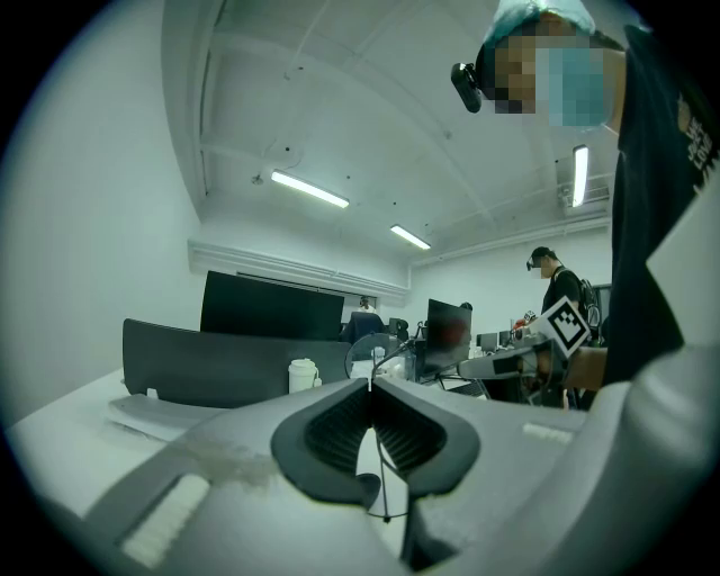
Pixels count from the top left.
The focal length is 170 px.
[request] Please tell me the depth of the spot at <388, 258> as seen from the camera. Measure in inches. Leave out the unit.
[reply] 171.5
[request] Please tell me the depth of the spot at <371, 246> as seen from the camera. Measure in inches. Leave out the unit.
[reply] 161.6
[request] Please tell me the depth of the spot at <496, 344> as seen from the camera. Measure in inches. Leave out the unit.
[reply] 73.2
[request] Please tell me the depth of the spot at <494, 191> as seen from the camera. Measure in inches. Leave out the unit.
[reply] 87.3
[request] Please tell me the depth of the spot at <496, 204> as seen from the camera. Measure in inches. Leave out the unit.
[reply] 95.0
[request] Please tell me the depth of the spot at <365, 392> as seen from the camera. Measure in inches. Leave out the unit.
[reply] 3.9
